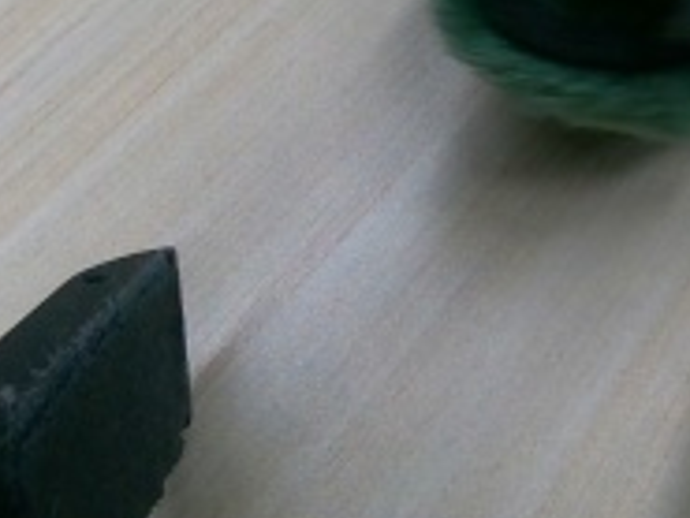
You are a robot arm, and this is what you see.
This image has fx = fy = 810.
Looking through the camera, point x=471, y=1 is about 0.096 m away.
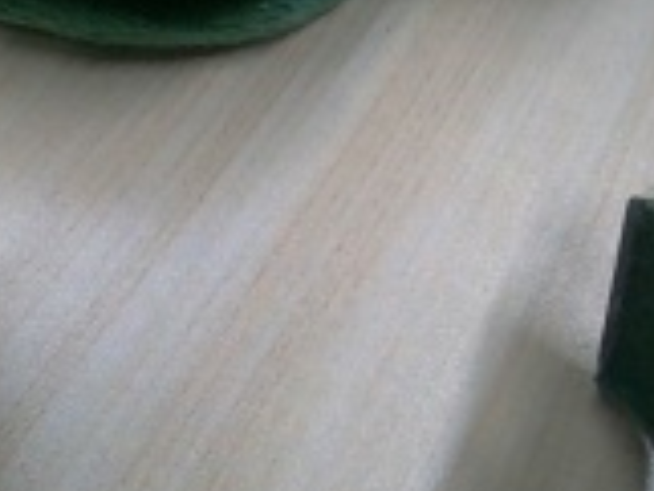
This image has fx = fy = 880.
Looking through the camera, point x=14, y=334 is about 0.103 m away.
